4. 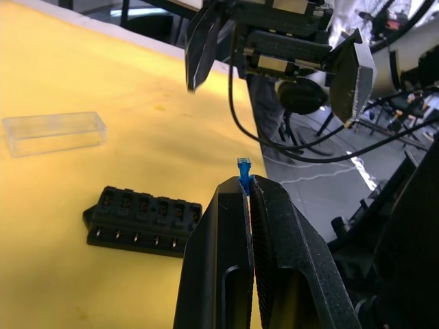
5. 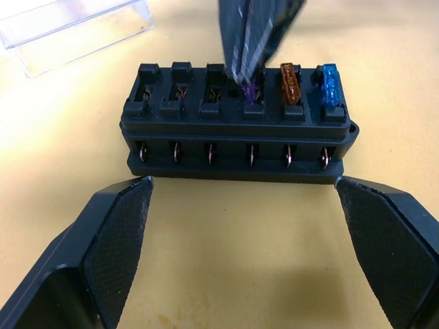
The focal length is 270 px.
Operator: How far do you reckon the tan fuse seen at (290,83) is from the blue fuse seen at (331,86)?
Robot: about 16 millimetres
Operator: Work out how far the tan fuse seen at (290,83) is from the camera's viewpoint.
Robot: about 104 millimetres
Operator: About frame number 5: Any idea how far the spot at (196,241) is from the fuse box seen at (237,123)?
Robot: about 50 millimetres
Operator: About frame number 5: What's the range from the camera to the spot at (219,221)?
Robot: about 114 millimetres
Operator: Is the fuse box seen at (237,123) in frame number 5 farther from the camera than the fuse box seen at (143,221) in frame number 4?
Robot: no
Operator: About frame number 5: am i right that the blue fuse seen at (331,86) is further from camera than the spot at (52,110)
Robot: no
